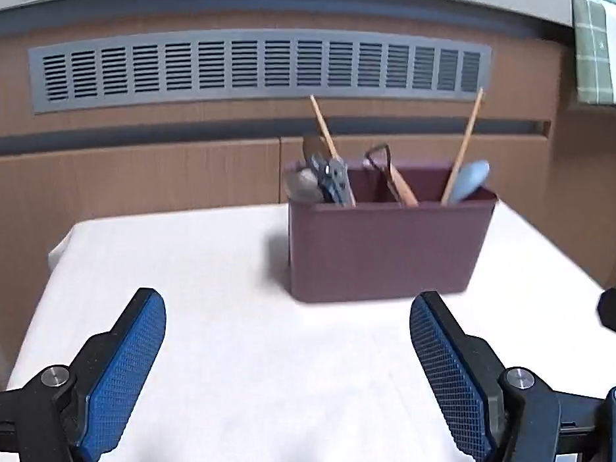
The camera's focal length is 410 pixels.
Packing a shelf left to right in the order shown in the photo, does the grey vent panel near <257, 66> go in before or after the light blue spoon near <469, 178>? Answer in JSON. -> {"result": "before"}
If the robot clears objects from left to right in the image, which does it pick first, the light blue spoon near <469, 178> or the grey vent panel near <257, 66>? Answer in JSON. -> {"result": "the grey vent panel"}
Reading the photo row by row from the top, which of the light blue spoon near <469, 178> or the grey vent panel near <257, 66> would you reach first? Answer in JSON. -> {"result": "the grey vent panel"}
